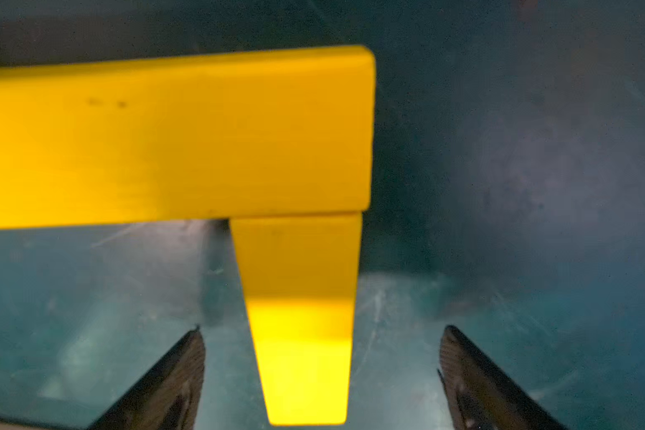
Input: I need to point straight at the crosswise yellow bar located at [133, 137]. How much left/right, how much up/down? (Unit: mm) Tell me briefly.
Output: Slide 34 millimetres to the left and 74 millimetres up.
